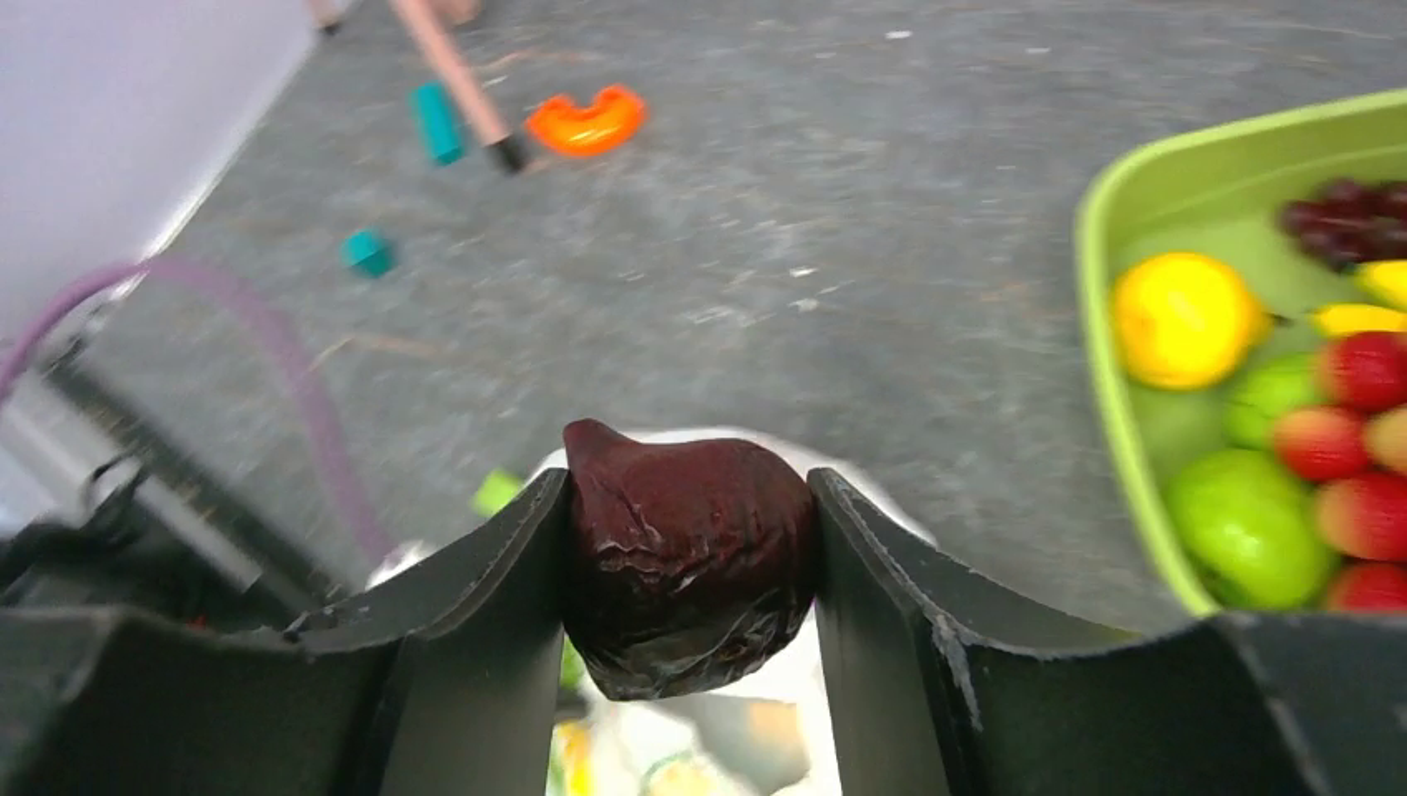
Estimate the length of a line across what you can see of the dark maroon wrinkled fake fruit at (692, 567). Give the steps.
Physical span: about 4.7 cm
Opposite edges: (691, 694), (694, 442)
Span in the image = sqrt((694 - 691)^2 + (694 - 442)^2) = 252 px
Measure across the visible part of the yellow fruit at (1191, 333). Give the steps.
Physical span: about 7.5 cm
Opposite edges: (1143, 261), (1221, 378)
Span in the image = sqrt((1221 - 1143)^2 + (378 - 261)^2) = 141 px
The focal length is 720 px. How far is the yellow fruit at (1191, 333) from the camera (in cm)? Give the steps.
Depth = focal length * physical span / span in the image = 720 * 7.5 / 141 = 38.3 cm
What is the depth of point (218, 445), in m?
0.548
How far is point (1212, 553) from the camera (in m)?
0.340
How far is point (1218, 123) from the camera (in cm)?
46.5
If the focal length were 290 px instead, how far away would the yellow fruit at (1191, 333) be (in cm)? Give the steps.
Depth = focal length * physical span / span in the image = 290 * 7.5 / 141 = 15.4 cm
